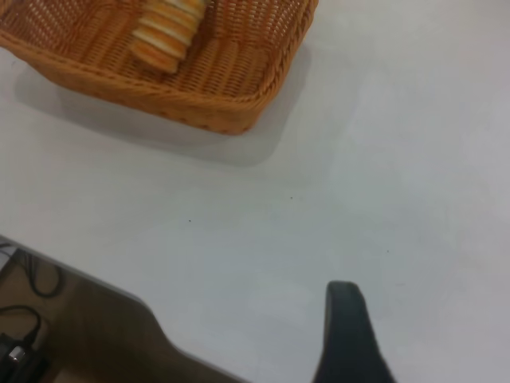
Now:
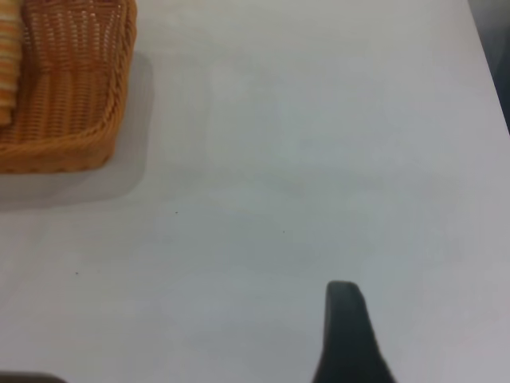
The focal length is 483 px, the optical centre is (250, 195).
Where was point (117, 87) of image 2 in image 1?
[280, 66]
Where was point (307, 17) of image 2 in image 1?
[478, 53]
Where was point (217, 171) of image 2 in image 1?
[342, 173]
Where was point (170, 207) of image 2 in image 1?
[288, 191]
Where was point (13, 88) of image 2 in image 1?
[187, 43]
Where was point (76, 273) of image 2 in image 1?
[189, 220]
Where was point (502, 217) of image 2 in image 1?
out of view
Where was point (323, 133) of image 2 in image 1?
[459, 169]
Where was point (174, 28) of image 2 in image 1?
[343, 28]
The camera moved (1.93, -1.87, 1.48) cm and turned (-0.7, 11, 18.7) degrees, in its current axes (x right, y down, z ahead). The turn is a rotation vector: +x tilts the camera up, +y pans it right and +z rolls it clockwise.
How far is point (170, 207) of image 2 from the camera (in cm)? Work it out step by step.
Same point in image 1: (288, 191)
Lens distortion: small
With the camera's turn undone = (288, 191) rotated by (0.7, -11, -18.7) degrees = (192, 188)
Shift in x = 192 − 170 = 22 px
Pixels from centre = 192 − 250 = -58 px
Depth = (focal length × move right − pixels from centre × move ahead) ÷ shift = (483 × 1.93 − (-58) × 1.48) ÷ 22 = (932.19 − (-85.84)) ÷ 22 = 1018.03 ÷ 22 = 46.3 cm
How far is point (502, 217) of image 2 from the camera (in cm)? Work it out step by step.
Same point in image 1: out of view, so can't triangulate
Depth by eye ≈ 48.2 cm
